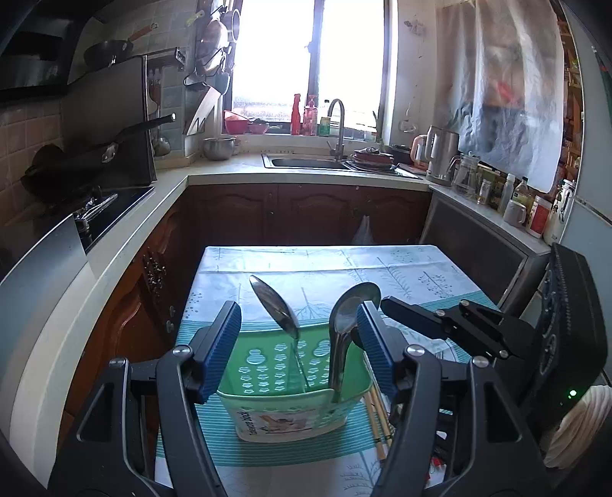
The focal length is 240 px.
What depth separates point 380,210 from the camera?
1.104 metres

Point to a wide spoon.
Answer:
(350, 317)

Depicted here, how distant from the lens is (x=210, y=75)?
887 millimetres

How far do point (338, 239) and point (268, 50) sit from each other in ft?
4.401

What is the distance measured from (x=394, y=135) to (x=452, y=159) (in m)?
0.583

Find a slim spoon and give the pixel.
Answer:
(274, 306)

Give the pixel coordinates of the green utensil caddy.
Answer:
(290, 386)

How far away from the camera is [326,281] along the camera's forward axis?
472mm

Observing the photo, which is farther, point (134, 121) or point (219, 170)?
point (219, 170)

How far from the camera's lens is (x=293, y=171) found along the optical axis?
965 millimetres

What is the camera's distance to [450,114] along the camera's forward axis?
1.240 meters

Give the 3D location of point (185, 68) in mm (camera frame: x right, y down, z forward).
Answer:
(-479, -726, 706)

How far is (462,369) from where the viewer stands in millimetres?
67

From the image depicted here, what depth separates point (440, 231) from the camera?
3.492 feet

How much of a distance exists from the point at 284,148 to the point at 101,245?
1199mm

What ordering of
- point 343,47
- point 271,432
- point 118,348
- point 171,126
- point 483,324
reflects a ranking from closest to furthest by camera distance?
1. point 483,324
2. point 271,432
3. point 118,348
4. point 171,126
5. point 343,47

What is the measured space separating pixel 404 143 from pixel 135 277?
5.927 ft

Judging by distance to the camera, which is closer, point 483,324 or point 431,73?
point 483,324

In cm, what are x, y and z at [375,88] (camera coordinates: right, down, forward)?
(56.4, -116.4, 145.4)

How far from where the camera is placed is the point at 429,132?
111.3cm
